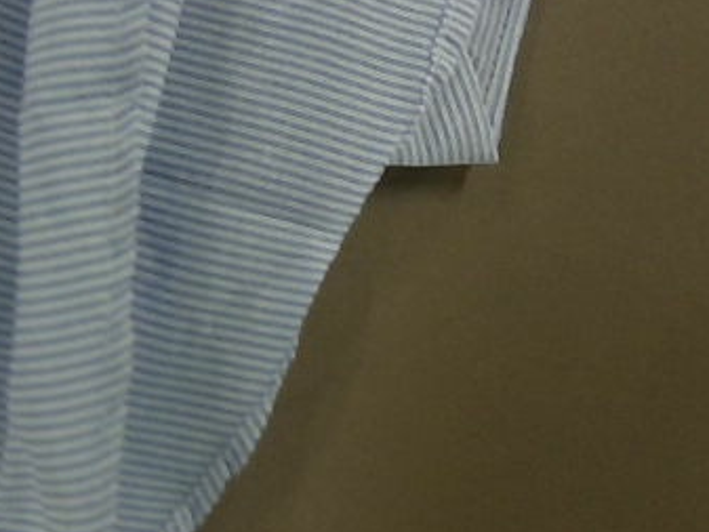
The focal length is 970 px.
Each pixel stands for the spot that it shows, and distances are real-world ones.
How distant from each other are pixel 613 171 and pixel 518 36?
0.044m

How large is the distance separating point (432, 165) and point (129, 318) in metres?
0.084

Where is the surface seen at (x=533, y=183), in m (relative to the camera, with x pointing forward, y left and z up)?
(0.250, -0.045, 0.021)

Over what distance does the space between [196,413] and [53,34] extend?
88mm

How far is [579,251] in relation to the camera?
255mm

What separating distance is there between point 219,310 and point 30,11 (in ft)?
0.254

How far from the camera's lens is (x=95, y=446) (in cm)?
20.5

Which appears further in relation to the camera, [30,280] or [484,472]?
[484,472]

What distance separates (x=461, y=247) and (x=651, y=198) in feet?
0.183

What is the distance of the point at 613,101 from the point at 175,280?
125 mm

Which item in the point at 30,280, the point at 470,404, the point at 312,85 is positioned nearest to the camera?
the point at 30,280

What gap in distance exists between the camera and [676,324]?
265mm

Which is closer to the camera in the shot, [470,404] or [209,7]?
[209,7]

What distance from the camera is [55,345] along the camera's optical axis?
0.202 metres

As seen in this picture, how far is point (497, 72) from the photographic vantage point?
0.243 meters

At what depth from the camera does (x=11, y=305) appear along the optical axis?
202mm

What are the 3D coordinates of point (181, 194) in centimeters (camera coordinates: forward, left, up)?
(21.5, 3.8, 1.6)

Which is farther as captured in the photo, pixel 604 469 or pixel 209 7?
pixel 604 469

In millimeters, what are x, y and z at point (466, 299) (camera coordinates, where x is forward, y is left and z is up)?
(245, -28, -8)

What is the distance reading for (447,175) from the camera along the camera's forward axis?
9.56 inches

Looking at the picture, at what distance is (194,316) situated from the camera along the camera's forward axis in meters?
0.216

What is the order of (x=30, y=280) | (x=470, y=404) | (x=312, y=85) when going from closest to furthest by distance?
(x=30, y=280) < (x=312, y=85) < (x=470, y=404)

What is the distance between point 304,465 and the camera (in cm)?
23.3
